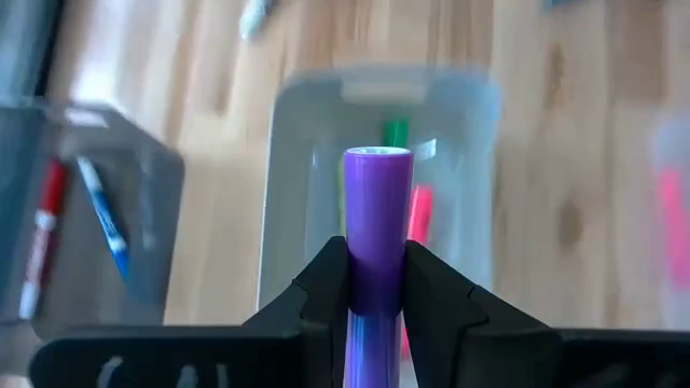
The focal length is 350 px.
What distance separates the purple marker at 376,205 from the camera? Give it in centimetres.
8.2 cm.
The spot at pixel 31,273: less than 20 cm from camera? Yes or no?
No.
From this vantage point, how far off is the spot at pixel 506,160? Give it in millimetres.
274 mm.
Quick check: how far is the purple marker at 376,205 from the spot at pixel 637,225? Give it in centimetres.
27.0 cm.
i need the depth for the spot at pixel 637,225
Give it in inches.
10.0 in.
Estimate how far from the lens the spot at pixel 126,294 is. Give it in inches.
10.6 in.
